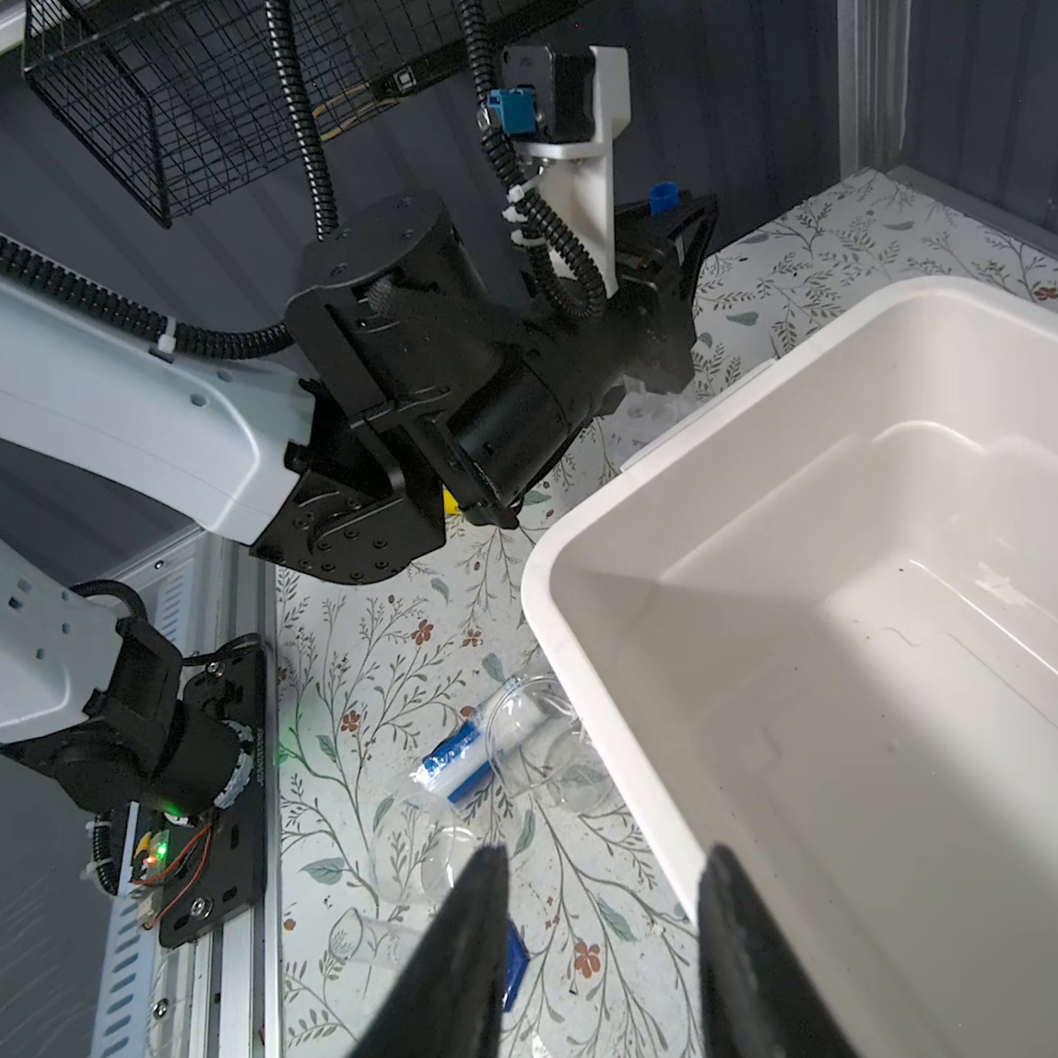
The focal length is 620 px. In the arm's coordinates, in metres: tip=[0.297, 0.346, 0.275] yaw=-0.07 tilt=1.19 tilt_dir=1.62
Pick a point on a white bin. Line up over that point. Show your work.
White bin: at (1006, 628)
Where the gripper would land: (758, 1017)
Gap right in the image ≈ 0.163 m
Gap up in the image ≈ 0.157 m
Image right, in the arm's axes = (cos(yaw), sin(yaw)) = (cos(-0.07), sin(-0.07)) = (0.998, -0.070)
Image up, in the arm's axes = (-sin(yaw), cos(yaw)) = (0.070, 0.998)
Move = gap right × image right + gap up × image up = 0.163 × (0.998, -0.070) + 0.157 × (0.070, 0.998) = (0.174, 0.145) m
New position = tip + move = (0.297, 0.346) + (0.174, 0.145) = (0.471, 0.491) m
Distance to move = √(0.174² + 0.145²) = 0.226 m
Lined up to begin with (within 0.02 m)? 0.226 ≥ 0.02, so no
